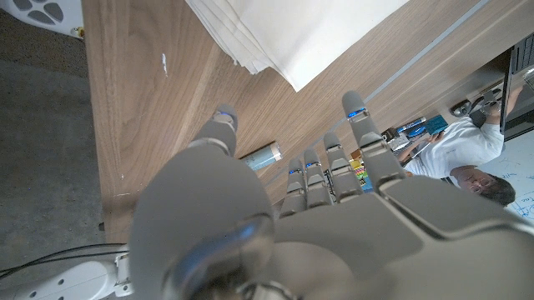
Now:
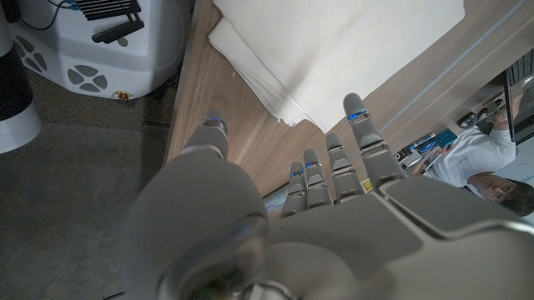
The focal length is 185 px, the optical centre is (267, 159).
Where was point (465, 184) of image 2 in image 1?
[448, 175]
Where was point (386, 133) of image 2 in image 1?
[372, 106]
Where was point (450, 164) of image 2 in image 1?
[438, 154]
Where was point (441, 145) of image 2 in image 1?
[431, 132]
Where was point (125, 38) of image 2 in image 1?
out of view
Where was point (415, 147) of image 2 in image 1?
[404, 131]
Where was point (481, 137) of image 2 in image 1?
[472, 130]
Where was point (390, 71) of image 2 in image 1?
[375, 16]
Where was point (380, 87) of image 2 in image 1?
[365, 41]
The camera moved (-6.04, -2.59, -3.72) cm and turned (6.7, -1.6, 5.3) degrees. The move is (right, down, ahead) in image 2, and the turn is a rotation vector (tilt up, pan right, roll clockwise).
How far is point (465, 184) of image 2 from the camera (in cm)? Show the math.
Same point in image 1: (448, 175)
Lens distortion: small
Corrected for the turn = (448, 175) rotated by (-6.7, 1.6, -5.3) degrees = (462, 180)
Disparity in y = 180 − 184 = -4 px, too small to triangulate
Estimated depth ≈ 140.8 cm
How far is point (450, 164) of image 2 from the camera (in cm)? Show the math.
Same point in image 1: (438, 154)
Lens distortion: small
Corrected for the turn = (438, 154) rotated by (-6.7, 1.6, -5.3) degrees = (447, 159)
Disparity in y = 159 − 164 = -5 px, too small to triangulate
Estimated depth ≈ 136.6 cm
